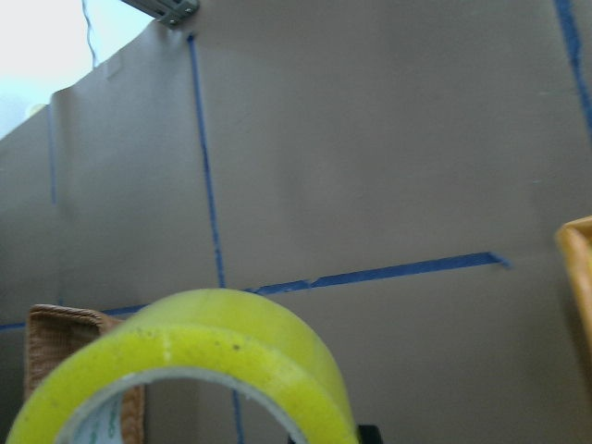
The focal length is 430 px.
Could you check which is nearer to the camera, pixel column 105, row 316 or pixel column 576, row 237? pixel column 576, row 237
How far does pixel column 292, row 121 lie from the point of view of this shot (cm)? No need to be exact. around 47 cm
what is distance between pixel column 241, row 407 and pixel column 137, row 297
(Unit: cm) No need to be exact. around 23 cm
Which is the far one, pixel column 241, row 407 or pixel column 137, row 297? pixel column 137, row 297
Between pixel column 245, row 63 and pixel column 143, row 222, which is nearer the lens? pixel column 245, row 63
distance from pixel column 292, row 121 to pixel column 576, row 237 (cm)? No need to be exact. around 30 cm
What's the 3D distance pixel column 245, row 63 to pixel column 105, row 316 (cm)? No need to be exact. around 37 cm
